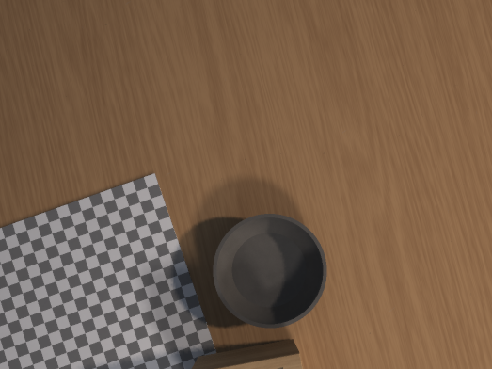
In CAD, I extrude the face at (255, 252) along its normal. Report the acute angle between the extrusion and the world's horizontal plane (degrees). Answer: 90°
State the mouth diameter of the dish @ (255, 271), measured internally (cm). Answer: 10 cm
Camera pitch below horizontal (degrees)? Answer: 82°
